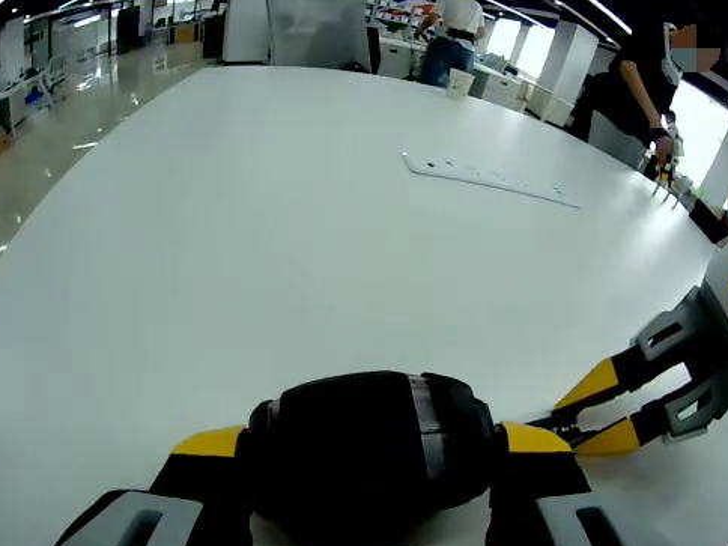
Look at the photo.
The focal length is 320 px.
<question>Do you think the black tape measure case seen at (367, 451) or the strip seen at (491, 179) is closer to the camera?</question>
<answer>the black tape measure case</answer>
<question>What is the depth value of pixel (479, 223) (centimetres)? No need to be exact. Don't use digits.</question>
<answer>thirty-one centimetres</answer>
<question>Pixel (381, 196) or pixel (333, 245), which one's closer?</question>
<answer>pixel (333, 245)</answer>
<question>Estimate the distance from the camera to pixel (115, 280). Use centimetres. No need to be exact. Don't use digits.</question>
<answer>nineteen centimetres</answer>
